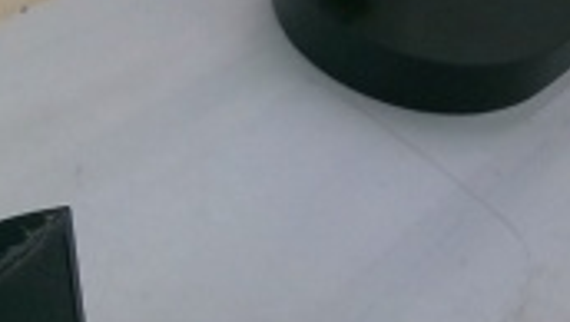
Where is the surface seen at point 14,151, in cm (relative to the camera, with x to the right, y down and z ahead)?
(-9.9, -0.3, 27.6)

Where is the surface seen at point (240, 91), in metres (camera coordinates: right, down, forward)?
(-0.018, -0.029, 0.311)

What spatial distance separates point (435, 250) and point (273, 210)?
62mm

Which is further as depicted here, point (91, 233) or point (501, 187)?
point (501, 187)

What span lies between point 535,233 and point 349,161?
3.11 inches

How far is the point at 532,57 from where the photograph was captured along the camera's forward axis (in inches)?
11.91

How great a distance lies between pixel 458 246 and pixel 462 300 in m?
0.024

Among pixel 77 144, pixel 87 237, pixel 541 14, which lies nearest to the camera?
pixel 87 237

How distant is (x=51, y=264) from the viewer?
8.3 cm

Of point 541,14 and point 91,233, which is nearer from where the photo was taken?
point 91,233

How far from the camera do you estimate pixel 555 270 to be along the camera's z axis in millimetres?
263

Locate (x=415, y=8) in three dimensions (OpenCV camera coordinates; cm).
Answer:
(6.8, -7.8, 36.6)

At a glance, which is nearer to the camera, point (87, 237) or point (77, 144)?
point (87, 237)

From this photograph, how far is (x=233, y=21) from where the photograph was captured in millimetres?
342

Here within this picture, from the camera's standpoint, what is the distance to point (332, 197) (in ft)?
0.905

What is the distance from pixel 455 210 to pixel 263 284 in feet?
0.275

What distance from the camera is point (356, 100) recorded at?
0.314 meters

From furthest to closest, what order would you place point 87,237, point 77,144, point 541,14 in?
point 541,14
point 77,144
point 87,237

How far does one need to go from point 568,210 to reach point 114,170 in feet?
0.590

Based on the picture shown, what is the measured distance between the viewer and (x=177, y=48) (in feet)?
1.067

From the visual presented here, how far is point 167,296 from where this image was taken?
0.240m

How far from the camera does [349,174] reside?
28.6cm

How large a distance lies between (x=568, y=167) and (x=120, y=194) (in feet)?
0.608
